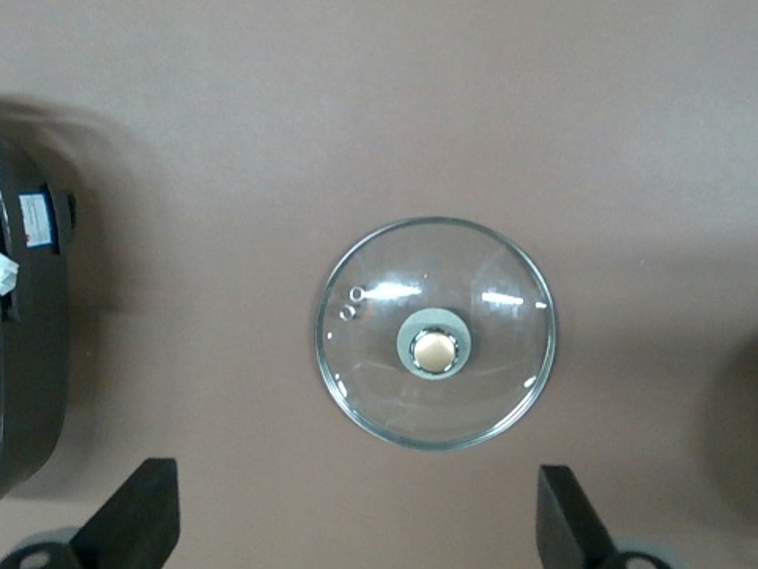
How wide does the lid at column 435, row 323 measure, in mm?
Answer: 242 mm.
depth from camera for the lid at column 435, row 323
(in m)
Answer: 0.581 m.
